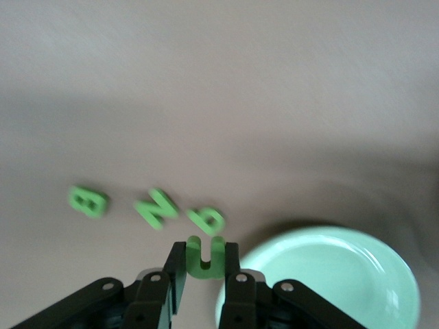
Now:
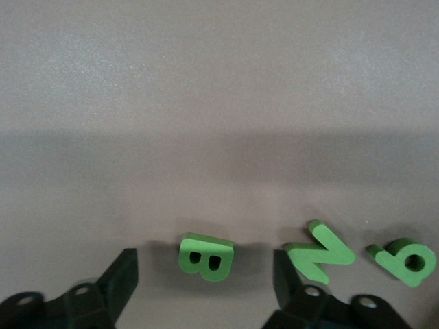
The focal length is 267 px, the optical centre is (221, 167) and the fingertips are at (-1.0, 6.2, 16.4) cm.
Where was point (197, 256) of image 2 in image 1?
[81, 200]
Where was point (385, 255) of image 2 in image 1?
[194, 214]
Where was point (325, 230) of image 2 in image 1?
[158, 195]
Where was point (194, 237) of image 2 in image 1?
[80, 188]
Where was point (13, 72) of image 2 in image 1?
out of view
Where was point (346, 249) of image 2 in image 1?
[171, 208]
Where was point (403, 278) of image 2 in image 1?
[204, 229]
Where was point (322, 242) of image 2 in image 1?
[157, 202]
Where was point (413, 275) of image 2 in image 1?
[209, 228]
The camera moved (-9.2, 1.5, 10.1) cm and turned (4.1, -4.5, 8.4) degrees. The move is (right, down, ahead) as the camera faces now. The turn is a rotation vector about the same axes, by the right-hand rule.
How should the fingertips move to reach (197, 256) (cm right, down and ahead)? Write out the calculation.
Same point in image 1: (81, 200)
Lens distortion: small
With the camera's turn undone = (81, 200) rotated by (-4.1, 4.5, -8.4) degrees = (112, 236)
Shift in x = 112 − 197 = -85 px
Pixels from centre = 112 − 221 = -109 px
Depth = (focal length × move right − pixels from centre × move ahead) ÷ shift = (267 × (-9.2) − (-109) × 10.1) ÷ (-85) = (-2456.4 − (-1100.9)) ÷ (-85) = -1355.5 ÷ (-85) = 15.9 cm
Right of the camera = (x − centre x) × depth ÷ focal length = (197 − 221) × 15.9 ÷ 267 = -1.4 cm
Down from the camera = (y − centre y) × depth ÷ focal length = (256 − 167) × 15.9 ÷ 267 = 5.3 cm
Offset = (right, down, depth) − fingertips = (-1.4, 5.3, 15.9) − (-1.0, 6.2, 16.4) = (-0.4, -0.9, -0.5) cm
Would closing now pinch that exact spot? yes
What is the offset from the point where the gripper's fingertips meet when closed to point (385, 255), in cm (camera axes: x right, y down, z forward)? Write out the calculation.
Same point in image 1: (194, 214)
Lens distortion: small
With the camera's turn undone = (194, 214) rotated by (-4.1, 4.5, -8.4) degrees = (223, 236)
Shift in x = 223 − 385 = -162 px
Pixels from centre = 223 − 221 = 2 px
Depth = (focal length × move right − pixels from centre × move ahead) ÷ shift = (267 × (-9.2) − 2 × 10.1) ÷ (-162) = (-2456.4 − 20.2) ÷ (-162) = -2476.6 ÷ (-162) = 15.3 cm
Right of the camera = (x − centre x) × depth ÷ focal length = (385 − 221) × 15.3 ÷ 267 = 9.4 cm
Down from the camera = (y − centre y) × depth ÷ focal length = (255 − 167) × 15.3 ÷ 267 = 5.0 cm
Offset = (right, down, depth) − fingertips = (9.4, 5.0, 15.3) − (-1.0, 6.2, 16.4) = (10.4, -1.2, -1.1) cm
Would closing now pinch that exact spot? no
